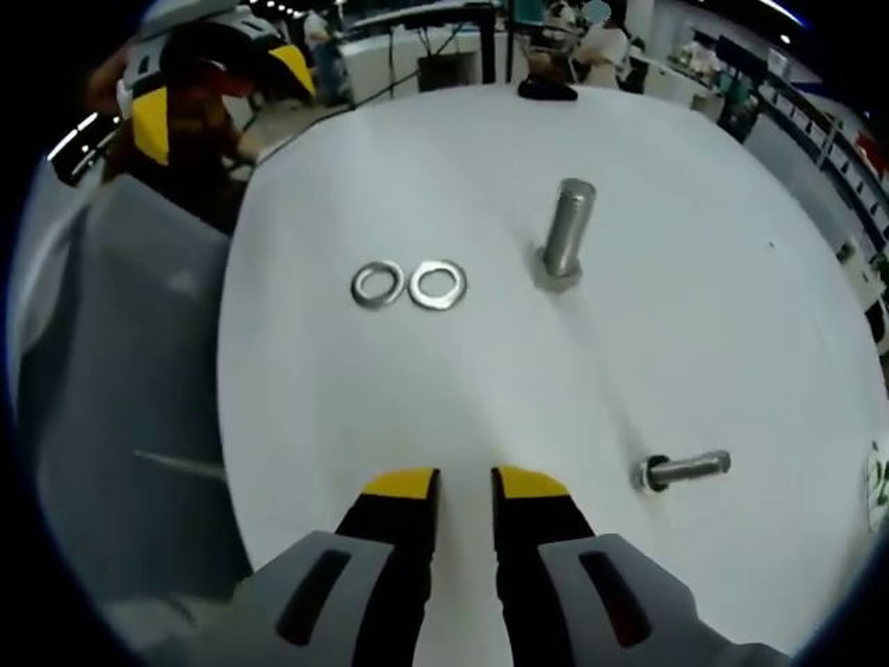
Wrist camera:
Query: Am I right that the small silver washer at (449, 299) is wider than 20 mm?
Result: yes
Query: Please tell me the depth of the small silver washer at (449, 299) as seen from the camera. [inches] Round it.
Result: Roughly 7 in.
